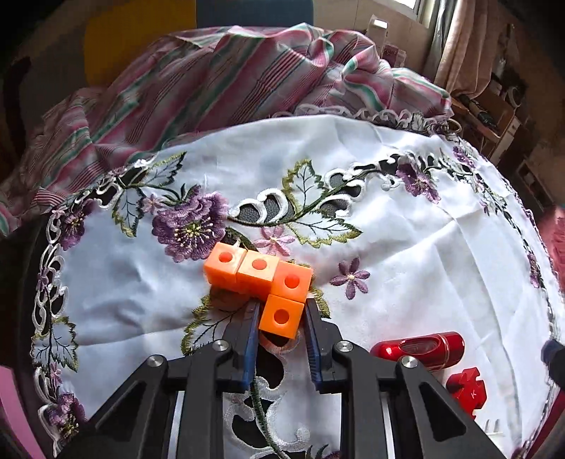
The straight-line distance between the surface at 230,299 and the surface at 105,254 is 11.3 cm.
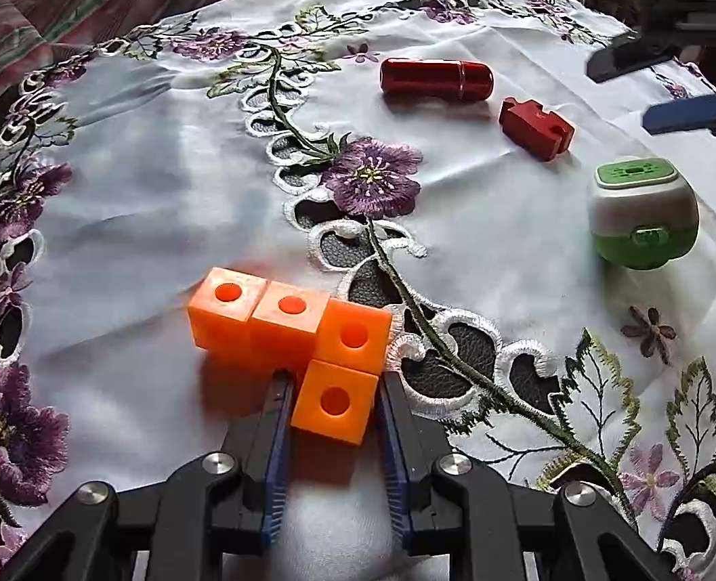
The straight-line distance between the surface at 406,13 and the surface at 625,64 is 26.9 cm.
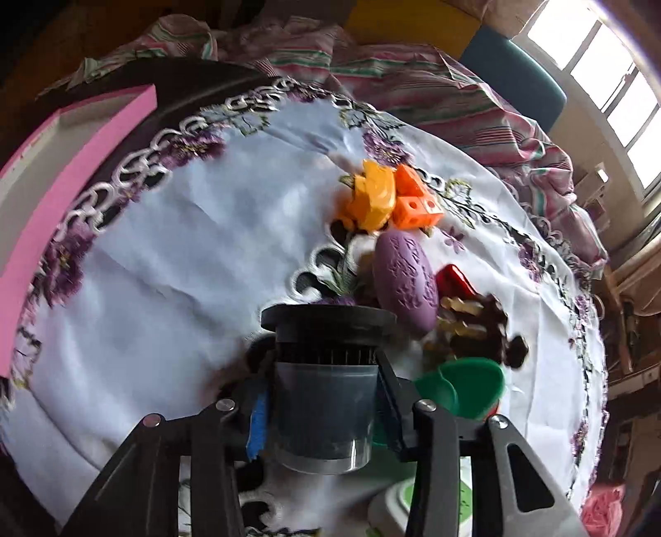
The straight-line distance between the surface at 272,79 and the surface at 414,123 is 27.7 cm.
